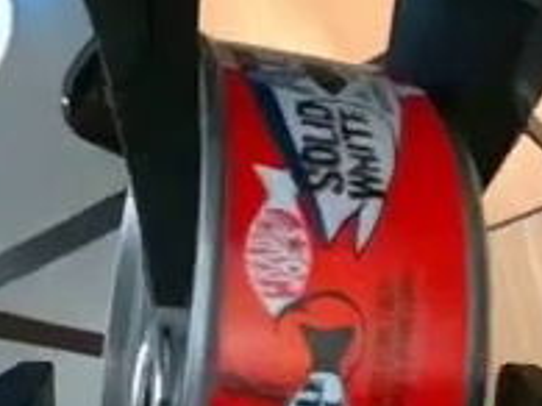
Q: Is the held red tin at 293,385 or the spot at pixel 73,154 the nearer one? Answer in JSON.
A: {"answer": "held red tin at 293,385"}
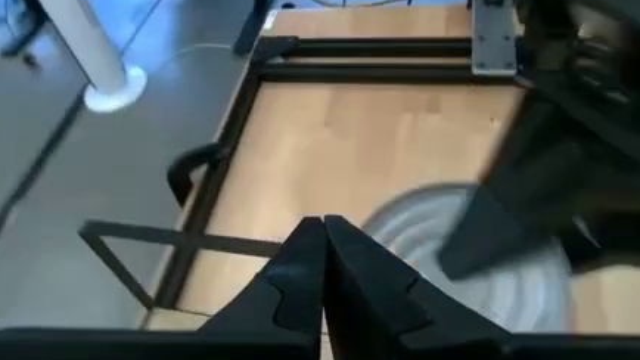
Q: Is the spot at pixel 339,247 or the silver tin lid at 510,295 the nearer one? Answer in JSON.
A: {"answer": "spot at pixel 339,247"}
